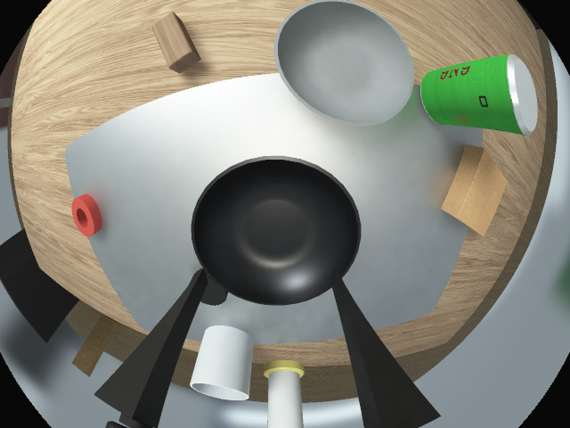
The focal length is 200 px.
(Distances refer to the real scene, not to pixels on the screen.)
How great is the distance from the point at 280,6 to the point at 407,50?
0.132 m

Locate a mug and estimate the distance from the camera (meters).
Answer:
(223, 364), 0.215 meters

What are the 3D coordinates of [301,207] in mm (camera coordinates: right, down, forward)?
(17, -7, 199)

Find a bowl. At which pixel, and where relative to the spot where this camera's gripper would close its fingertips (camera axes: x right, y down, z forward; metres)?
(275, 230), offset (0.004, -0.033, 0.058)

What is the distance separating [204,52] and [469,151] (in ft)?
1.084

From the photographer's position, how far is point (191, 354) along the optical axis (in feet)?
5.951

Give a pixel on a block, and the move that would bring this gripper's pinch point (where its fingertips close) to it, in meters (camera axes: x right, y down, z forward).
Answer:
(175, 43), offset (-0.086, -0.206, -0.039)

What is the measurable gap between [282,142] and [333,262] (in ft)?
0.439

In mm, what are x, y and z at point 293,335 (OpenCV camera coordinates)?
(14, 208, 293)

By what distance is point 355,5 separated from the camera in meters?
0.097

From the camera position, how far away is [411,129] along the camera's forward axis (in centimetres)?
17.1

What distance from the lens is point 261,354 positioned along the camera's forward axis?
0.321 meters

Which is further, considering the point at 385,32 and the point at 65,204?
the point at 65,204

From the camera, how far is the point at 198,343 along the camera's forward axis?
0.311 metres

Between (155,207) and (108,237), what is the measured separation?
0.126m

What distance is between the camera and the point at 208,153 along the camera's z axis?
0.179 m

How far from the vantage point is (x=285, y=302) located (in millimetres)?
205

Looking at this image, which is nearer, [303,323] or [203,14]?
[203,14]

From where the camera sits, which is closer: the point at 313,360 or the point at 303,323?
the point at 303,323

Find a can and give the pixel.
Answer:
[464, 106]

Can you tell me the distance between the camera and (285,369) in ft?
1.040

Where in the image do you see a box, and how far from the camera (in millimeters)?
[476,190], 162 millimeters
